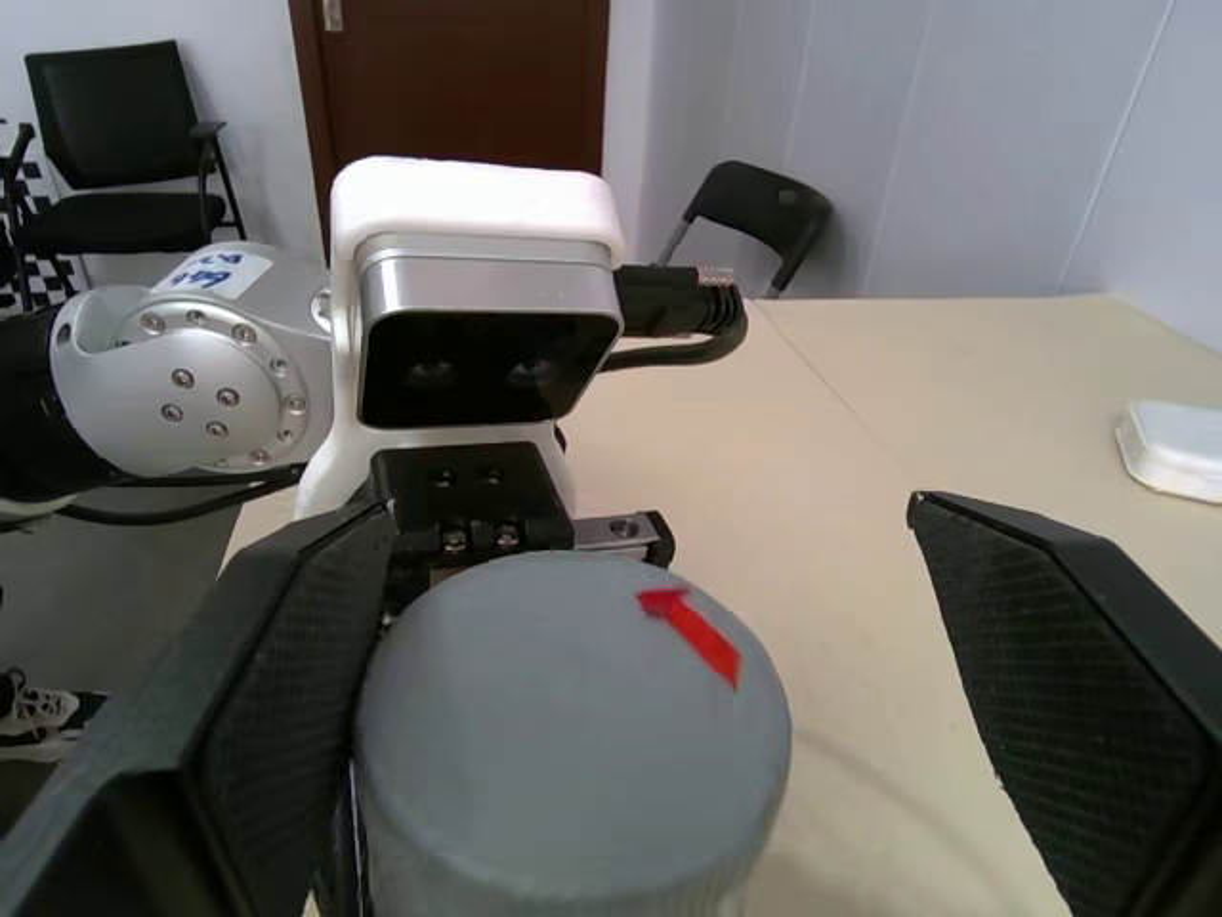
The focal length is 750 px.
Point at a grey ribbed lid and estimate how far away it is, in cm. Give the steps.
Pixel: (558, 763)
Edges: (357, 736), (789, 732)
Size in the image = √((789 − 357)² + (736 − 732)²) = 432 px
True size ≈ 4.5 cm
Distance = focal length × true size / size in the image = 750 × 4.5 / 432 = 7.8 cm
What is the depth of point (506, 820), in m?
0.069
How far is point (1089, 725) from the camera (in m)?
0.067
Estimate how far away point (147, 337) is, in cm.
19.9
